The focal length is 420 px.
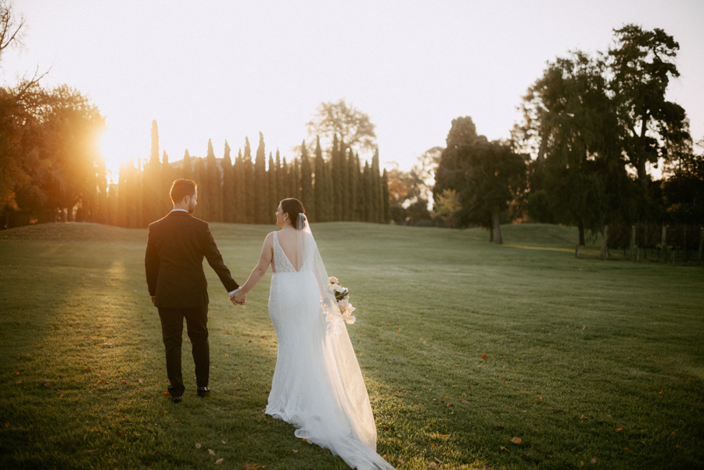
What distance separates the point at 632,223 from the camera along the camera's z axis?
25.7 meters

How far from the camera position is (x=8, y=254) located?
17828mm

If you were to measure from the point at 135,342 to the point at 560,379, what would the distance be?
21.8 ft

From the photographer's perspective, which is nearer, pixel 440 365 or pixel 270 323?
pixel 440 365

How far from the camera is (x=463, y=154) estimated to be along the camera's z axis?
38.8 meters

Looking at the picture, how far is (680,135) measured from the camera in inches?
1177

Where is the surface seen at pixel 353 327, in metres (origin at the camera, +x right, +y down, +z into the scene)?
(0.04, 1.95, 8.84)

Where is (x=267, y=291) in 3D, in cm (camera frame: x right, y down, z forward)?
(-266, 177, 1307)

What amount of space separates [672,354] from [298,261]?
6.93 meters

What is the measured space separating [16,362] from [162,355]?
1784 millimetres

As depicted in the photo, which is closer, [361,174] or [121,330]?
[121,330]

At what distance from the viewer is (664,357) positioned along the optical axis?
705 cm

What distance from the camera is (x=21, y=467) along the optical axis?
3.25 metres

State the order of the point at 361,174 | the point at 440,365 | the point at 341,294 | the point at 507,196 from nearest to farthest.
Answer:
the point at 341,294 → the point at 440,365 → the point at 507,196 → the point at 361,174

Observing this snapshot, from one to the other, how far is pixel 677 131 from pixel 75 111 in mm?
44745

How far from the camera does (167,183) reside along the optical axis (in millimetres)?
48250

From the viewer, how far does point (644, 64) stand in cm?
2814

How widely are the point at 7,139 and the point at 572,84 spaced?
28.8m

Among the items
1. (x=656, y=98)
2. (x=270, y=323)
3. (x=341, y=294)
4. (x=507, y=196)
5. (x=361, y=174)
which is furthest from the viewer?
(x=361, y=174)

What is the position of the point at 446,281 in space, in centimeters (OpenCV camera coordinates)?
(353, 174, 1566)

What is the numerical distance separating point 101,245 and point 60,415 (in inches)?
981

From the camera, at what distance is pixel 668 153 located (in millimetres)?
30703

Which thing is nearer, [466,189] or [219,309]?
[219,309]
